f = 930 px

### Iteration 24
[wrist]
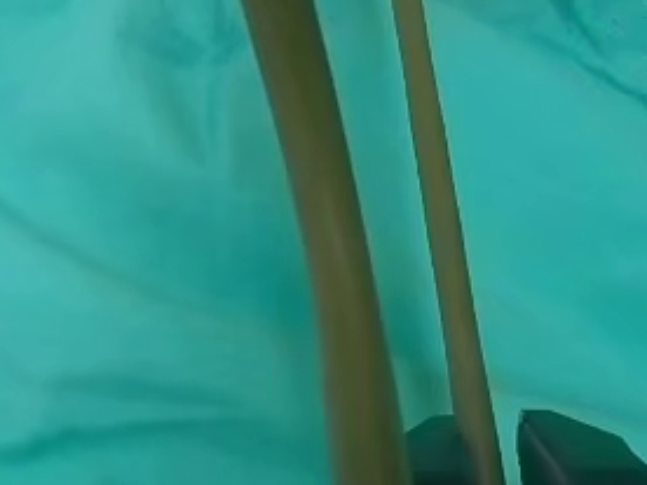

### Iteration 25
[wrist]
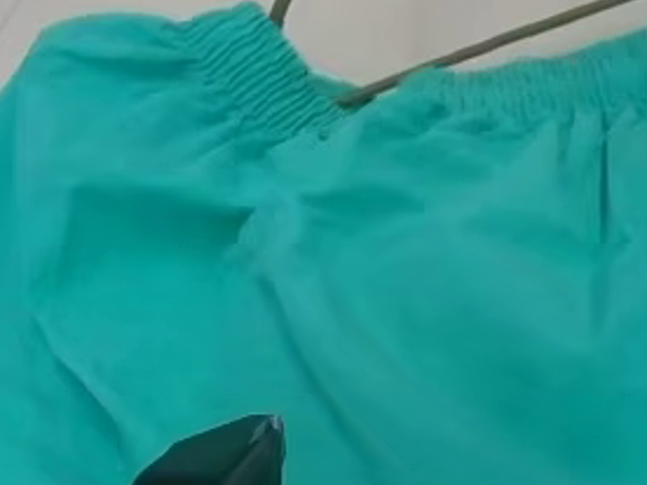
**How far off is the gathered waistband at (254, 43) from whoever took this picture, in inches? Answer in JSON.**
{"estimate_in": 12.4}

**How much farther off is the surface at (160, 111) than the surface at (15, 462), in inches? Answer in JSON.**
{"estimate_in": 2.7}

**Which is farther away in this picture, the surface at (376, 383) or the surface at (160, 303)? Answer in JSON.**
{"estimate": "surface at (160, 303)"}

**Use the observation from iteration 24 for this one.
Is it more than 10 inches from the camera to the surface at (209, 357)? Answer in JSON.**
{"estimate": false}


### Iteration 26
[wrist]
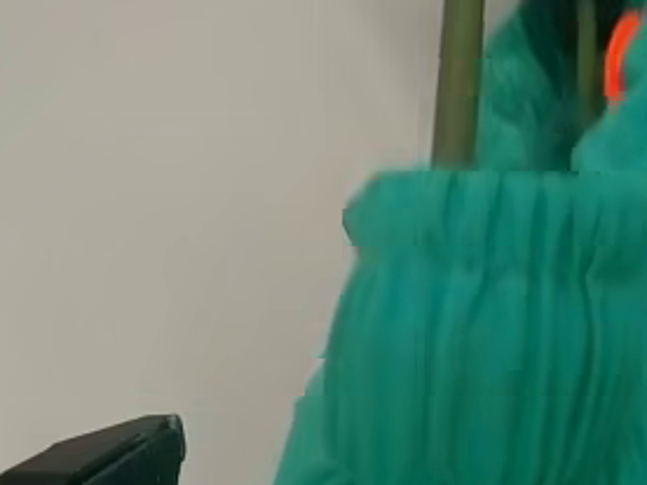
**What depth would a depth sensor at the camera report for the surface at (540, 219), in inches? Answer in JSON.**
{"estimate_in": 4.0}

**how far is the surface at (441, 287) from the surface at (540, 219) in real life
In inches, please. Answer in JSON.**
{"estimate_in": 0.5}

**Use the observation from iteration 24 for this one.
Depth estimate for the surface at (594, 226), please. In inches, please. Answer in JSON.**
{"estimate_in": 6.9}

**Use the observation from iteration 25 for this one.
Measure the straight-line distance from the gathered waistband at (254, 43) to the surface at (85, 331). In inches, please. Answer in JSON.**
{"estimate_in": 4.7}

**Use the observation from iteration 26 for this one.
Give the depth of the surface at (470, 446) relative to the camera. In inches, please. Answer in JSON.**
{"estimate_in": 3.9}

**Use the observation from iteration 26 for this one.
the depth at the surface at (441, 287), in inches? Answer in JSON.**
{"estimate_in": 4.1}

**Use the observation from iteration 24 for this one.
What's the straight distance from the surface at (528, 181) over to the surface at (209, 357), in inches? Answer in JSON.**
{"estimate_in": 2.8}

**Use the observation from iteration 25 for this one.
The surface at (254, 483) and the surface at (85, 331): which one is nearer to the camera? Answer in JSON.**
{"estimate": "surface at (254, 483)"}

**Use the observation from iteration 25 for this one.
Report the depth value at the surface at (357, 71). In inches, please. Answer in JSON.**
{"estimate_in": 13.7}

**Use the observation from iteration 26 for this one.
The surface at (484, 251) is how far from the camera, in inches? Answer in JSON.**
{"estimate_in": 4.1}

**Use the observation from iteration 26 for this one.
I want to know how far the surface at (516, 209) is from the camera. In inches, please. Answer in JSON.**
{"estimate_in": 4.1}

